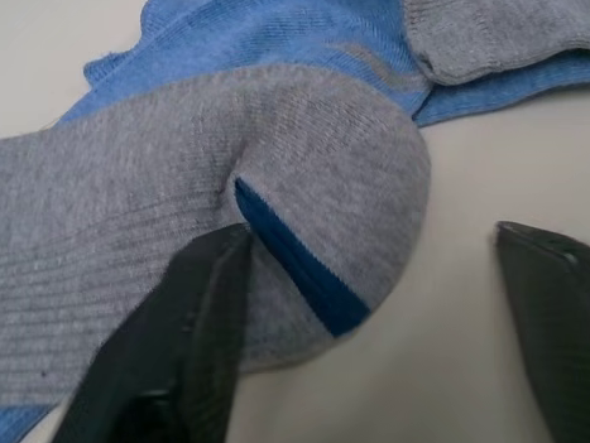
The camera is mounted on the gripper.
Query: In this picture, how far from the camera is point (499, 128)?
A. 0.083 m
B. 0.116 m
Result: B. 0.116 m
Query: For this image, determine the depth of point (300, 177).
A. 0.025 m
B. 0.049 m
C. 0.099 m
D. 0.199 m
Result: C. 0.099 m
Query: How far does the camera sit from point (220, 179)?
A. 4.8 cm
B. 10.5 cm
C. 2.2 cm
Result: B. 10.5 cm
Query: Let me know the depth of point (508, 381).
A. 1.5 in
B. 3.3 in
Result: B. 3.3 in
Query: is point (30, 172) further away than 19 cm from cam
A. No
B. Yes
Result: A. No
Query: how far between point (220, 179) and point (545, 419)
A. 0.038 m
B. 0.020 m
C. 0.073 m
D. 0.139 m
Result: C. 0.073 m
